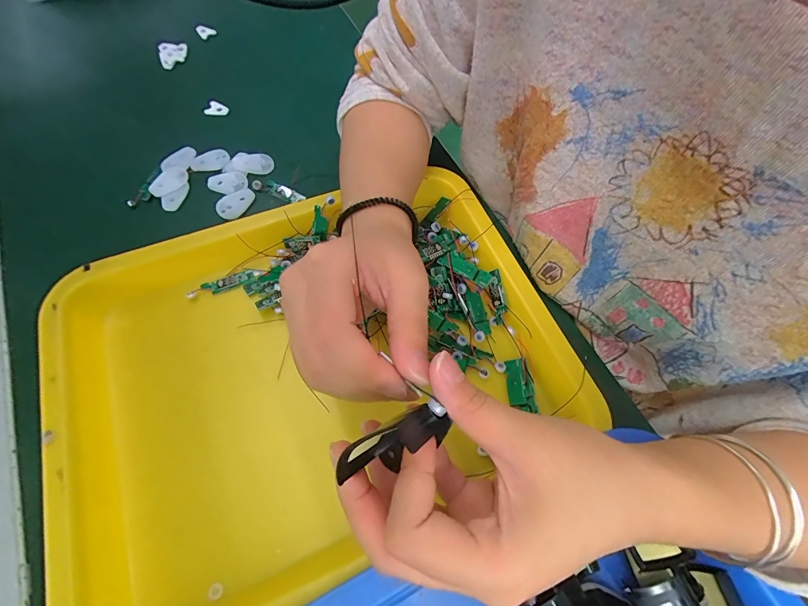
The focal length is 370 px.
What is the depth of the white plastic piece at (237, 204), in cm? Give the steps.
Opposite edges: (216, 211), (255, 196)
True size ~ 3.9 cm
Apparent size = sqrt((255 - 216)**2 + (211 - 196)**2) = 42 px
Distance from the camera = focal length * true size / apparent size = 370 * 3.9 / 42 = 34.4 cm
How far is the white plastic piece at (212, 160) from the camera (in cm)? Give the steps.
Opposite edges: (189, 167), (230, 157)
True size ~ 4.0 cm
Apparent size = sqrt((230 - 189)**2 + (167 - 157)**2) = 42 px
Distance from the camera = focal length * true size / apparent size = 370 * 4.0 / 42 = 35.2 cm
